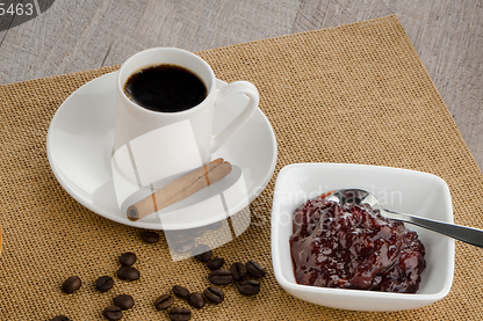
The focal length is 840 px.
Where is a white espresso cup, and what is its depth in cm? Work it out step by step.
Position in the image: (171, 131)
Endpoints: (119, 173), (246, 81)
Size in the image = √((246 − 119)² + (173 − 81)²) = 157 px
Actual size ≈ 9.4 cm
Depth = focal length × actual size ÷ size in the image = 840 × 9.4 ÷ 157 = 50.3 cm
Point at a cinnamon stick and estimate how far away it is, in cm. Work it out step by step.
Position in the image: (180, 189)
Endpoints: (127, 216), (230, 163)
Size in the image = √((230 − 127)² + (216 − 163)²) = 116 px
Actual size ≈ 7.1 cm
Depth = focal length × actual size ÷ size in the image = 840 × 7.1 ÷ 116 = 51.4 cm
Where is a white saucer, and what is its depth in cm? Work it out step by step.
Position in the image: (96, 139)
Endpoints: (48, 146), (275, 160)
Size in the image = √((275 − 48)² + (160 − 146)²) = 227 px
Actual size ≈ 14.4 cm
Depth = focal length × actual size ÷ size in the image = 840 × 14.4 ÷ 227 = 53.3 cm
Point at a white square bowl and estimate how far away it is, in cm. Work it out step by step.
Position in the image: (390, 198)
Endpoints: (274, 205), (453, 252)
Size in the image = √((453 − 274)² + (252 − 205)²) = 185 px
Actual size ≈ 11.0 cm
Depth = focal length × actual size ÷ size in the image = 840 × 11.0 ÷ 185 = 49.9 cm
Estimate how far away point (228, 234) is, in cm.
52.5
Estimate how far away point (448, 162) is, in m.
0.563
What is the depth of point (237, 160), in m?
0.534
